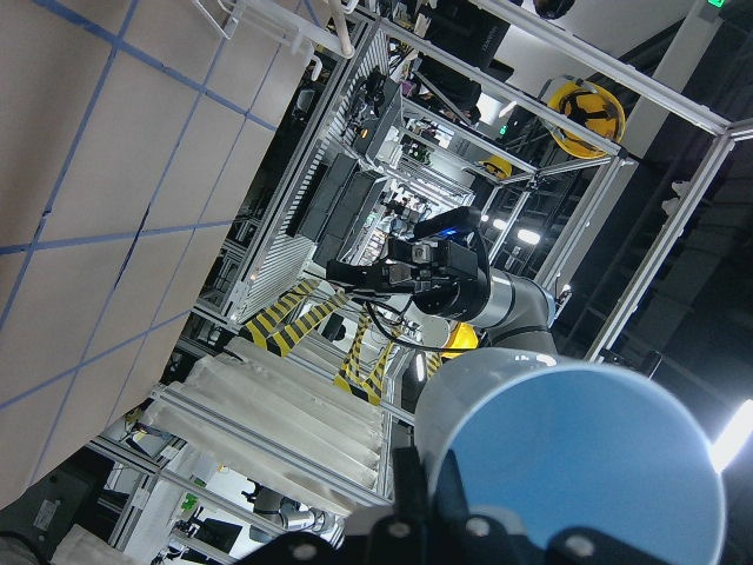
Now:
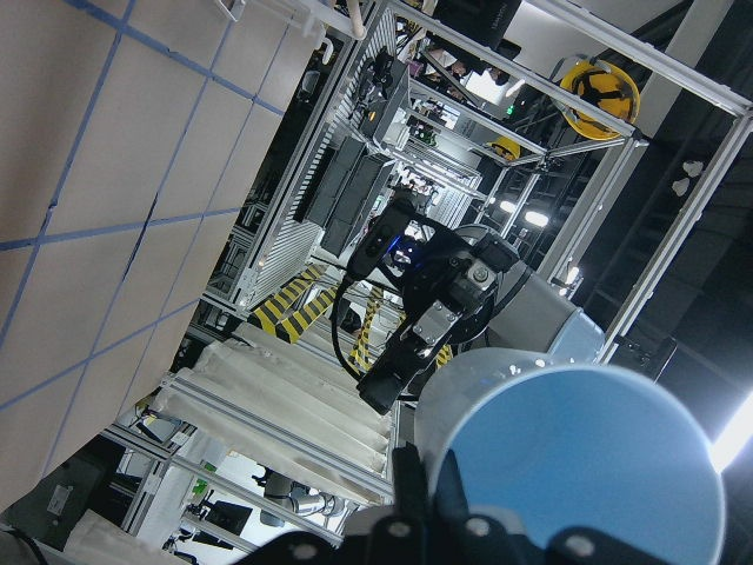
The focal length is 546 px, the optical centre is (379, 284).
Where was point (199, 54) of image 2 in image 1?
[192, 70]
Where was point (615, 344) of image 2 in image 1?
[601, 356]
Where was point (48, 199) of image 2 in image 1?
[42, 207]
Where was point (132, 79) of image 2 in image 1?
[126, 93]
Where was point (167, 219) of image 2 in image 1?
[159, 230]
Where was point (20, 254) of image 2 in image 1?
[13, 260]
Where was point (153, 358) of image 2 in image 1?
[143, 368]
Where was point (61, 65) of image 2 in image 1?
[58, 78]
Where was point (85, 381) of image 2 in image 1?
[74, 389]
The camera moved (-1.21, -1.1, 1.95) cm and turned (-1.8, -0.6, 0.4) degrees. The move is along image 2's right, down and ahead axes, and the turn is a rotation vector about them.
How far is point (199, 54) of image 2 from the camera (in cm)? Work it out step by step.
Same point in image 1: (192, 70)
Lens distortion: small
Without the rotation = (192, 70) rotated by (1.8, 0.6, -0.4) degrees = (194, 52)
Parallax in x = 194 − 199 = -5 px, too small to triangulate
Depth by eye ≈ 72.3 cm
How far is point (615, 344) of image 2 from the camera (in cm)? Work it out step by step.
Same point in image 1: (601, 356)
Lens distortion: small
Without the rotation = (601, 356) rotated by (1.8, 0.6, -0.4) degrees = (607, 337)
Parallax in x = 607 − 615 = -8 px, too small to triangulate
Depth by eye ≈ 132.9 cm
